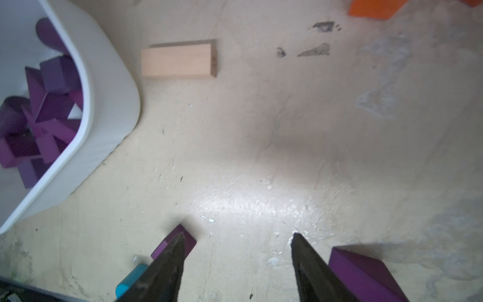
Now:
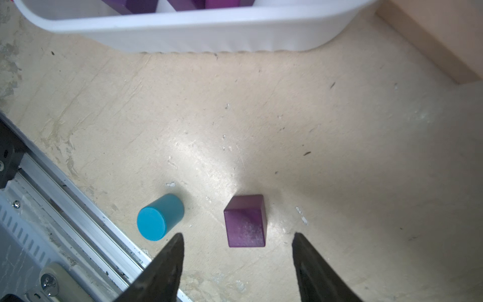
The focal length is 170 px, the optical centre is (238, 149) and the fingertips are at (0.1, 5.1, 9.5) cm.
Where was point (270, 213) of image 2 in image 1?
[193, 232]
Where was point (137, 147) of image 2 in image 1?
[105, 249]
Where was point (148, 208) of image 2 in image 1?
[120, 285]
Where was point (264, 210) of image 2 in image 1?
[188, 233]
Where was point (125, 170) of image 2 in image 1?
[108, 269]
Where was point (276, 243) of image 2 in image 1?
[210, 248]
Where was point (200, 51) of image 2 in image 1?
[93, 170]
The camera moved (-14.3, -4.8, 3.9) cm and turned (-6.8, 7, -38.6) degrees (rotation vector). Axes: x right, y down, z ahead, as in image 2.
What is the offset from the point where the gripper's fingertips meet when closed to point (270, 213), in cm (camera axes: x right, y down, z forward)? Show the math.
In image 1: (193, 232)
Lens distortion: small
Without the rotation = (193, 232) rotated by (6.8, -7, 38.6) degrees = (136, 161)
Parallax in x = 136 - 270 = -134 px
Pixels from centre = 136 - 238 = -102 px
Depth = (focal length * move right - pixels from centre * move ahead) / parallax = (170 * (-14.3) - (-102) * 3.9) / (-134) = (-2431 - (-397.8)) / (-134) = -2033.2 / (-134) = 15.2 cm
Right of the camera ~ 2.8 cm
Down from the camera ~ 5.3 cm
Offset = (right, down, depth) - fingertips = (2.8, 5.3, 15.2) - (0.1, 5.1, 9.5) = (2.7, 0.2, 5.7) cm
Between the fingers? no
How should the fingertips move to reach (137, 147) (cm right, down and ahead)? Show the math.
In image 1: (105, 249)
Lens distortion: small
Without the rotation = (105, 249) rotated by (6.8, -7, 38.6) degrees = (42, 117)
Parallax in x = 42 - 137 = -95 px
Pixels from centre = 42 - 238 = -196 px
Depth = (focal length * move right - pixels from centre * move ahead) / parallax = (170 * (-14.3) - (-196) * 3.9) / (-95) = (-2431 - (-764.4)) / (-95) = -1666.6 / (-95) = 17.5 cm
Right of the camera = (x - centre x) * depth / focal length = (137 - 238) * 17.5 / 170 = -10.4 cm
Down from the camera = (y - centre y) * depth / focal length = (147 - 149) * 17.5 / 170 = -0.2 cm
Offset = (right, down, depth) - fingertips = (-10.4, -0.2, 17.5) - (0.1, 5.1, 9.5) = (-10.5, -5.3, 8.0) cm
Between the fingers? no
